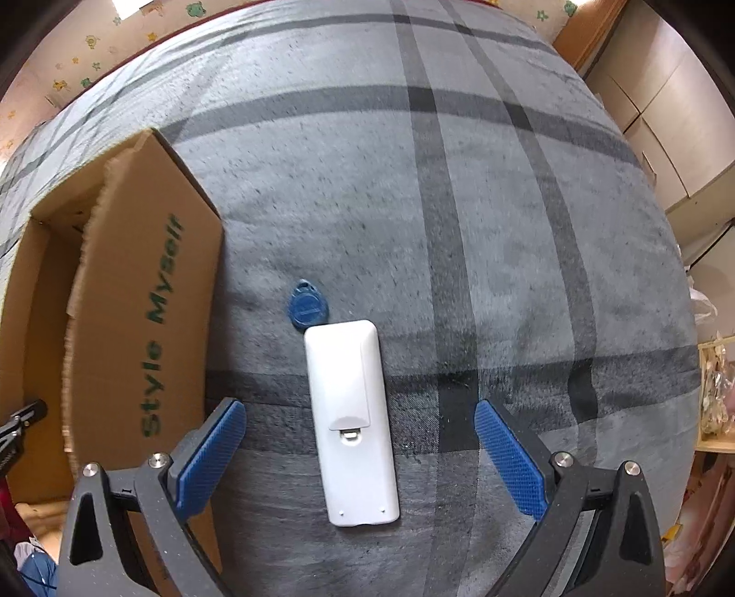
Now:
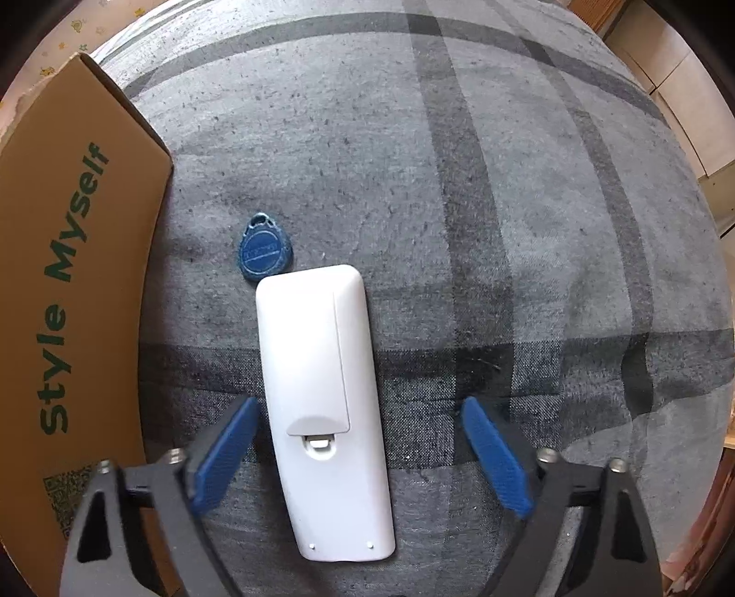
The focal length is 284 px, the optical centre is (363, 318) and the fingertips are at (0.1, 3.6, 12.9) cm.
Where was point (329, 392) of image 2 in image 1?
[356, 402]
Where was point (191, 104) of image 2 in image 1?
[232, 170]
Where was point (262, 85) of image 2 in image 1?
[293, 163]
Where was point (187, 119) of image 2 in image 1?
[230, 186]
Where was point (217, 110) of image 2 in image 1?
[257, 182]
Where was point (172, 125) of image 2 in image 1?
[217, 189]
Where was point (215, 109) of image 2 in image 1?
[255, 181]
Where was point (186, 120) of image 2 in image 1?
[230, 186]
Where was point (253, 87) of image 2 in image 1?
[286, 163]
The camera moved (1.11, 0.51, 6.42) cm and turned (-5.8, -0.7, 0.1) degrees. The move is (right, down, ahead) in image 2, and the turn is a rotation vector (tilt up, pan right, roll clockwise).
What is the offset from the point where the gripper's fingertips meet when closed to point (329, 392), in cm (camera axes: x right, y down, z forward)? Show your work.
In image 1: (356, 402)
Lens distortion: small
With the camera's turn undone = (356, 402) rotated by (5.8, 0.7, -0.1) degrees = (360, 372)
Parallax in x = 360 − 329 = 31 px
Pixels from centre = 360 − 363 = -3 px
Depth = (focal length × move right − pixels from centre × move ahead) ÷ parallax = (284 × 1.11 − (-3) × 6.42) ÷ 31 = (315.24 − (-19.26)) ÷ 31 = 334.5 ÷ 31 = 10.8 cm
Right of the camera = (x − centre x) × depth ÷ focal length = (329 − 363) × 10.8 ÷ 284 = -1.3 cm
Down from the camera = (y − centre y) × depth ÷ focal length = (392 − 318) × 10.8 ÷ 284 = 2.8 cm
Offset = (right, down, depth) − fingertips = (-1.3, 2.8, 10.8) − (0.1, 3.6, 12.9) = (-1.4, -0.8, -2.1) cm
Between the fingers? maybe
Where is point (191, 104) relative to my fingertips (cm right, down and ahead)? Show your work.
In image 1: (232, 170)
Lens distortion: too large to triangulate
Depth ≈ 13.7 cm
Right of the camera ≈ -12.9 cm
Down from the camera ≈ -16.1 cm
Offset = (right, down, depth) − fingertips = (-12.9, -16.1, 13.7) − (0.1, 3.6, 12.9) = (-13.0, -19.7, 0.8) cm
Between the fingers? no
